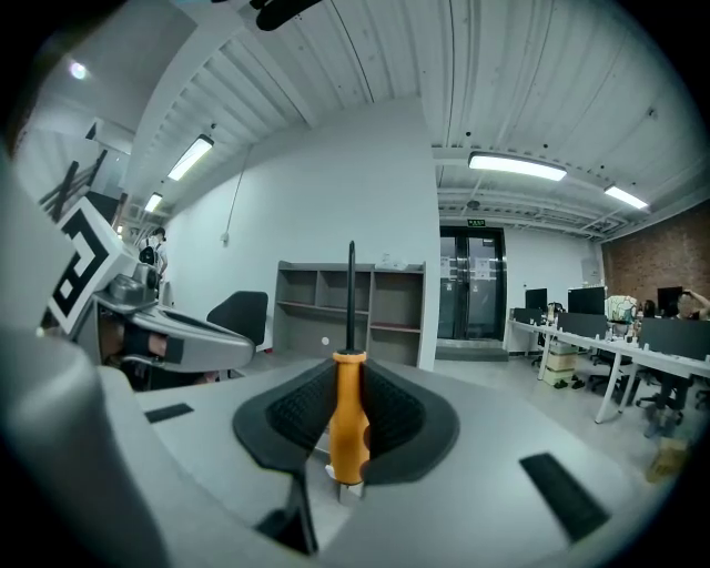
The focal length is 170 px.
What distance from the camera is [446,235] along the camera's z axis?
3.27m

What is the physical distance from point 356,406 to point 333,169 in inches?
54.31

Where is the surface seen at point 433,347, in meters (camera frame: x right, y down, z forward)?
(0.425, 0.358, 0.797)

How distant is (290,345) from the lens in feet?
3.60

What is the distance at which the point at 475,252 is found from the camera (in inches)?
119.03

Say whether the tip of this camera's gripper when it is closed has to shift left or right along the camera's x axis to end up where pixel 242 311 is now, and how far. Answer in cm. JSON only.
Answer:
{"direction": "left", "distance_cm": 65.8}

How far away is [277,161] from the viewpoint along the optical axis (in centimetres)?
135.4

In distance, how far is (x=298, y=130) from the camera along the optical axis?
132.9 centimetres

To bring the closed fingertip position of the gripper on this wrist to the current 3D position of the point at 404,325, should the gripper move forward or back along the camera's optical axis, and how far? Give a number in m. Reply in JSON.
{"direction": "forward", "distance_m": 0.739}

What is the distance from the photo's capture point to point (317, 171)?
116.4cm

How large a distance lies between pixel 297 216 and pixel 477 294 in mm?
3532

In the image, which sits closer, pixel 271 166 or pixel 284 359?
pixel 284 359

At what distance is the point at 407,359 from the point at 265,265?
120.4 cm

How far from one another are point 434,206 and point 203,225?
8.786 feet

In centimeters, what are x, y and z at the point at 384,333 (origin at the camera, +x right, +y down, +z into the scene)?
(17.7, 29.8, 90.0)

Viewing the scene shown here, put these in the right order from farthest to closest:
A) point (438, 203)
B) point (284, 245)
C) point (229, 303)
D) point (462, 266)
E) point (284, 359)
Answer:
point (462, 266) → point (438, 203) → point (284, 245) → point (284, 359) → point (229, 303)

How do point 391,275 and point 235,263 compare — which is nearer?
point 391,275

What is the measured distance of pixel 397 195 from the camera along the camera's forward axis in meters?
0.94

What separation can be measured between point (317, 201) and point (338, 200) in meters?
0.17

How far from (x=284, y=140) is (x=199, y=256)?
1771 millimetres

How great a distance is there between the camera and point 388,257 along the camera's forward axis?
856 mm

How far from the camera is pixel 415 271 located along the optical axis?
2.481ft

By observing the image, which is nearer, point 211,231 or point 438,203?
point 211,231

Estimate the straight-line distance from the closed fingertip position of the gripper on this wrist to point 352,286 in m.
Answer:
0.05

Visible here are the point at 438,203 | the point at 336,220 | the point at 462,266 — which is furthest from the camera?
the point at 462,266

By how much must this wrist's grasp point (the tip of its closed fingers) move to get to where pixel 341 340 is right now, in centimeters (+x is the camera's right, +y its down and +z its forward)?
(-6.3, 31.2, 87.4)

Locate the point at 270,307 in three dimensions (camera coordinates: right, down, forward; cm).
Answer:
(-62.9, 21.2, 119.3)
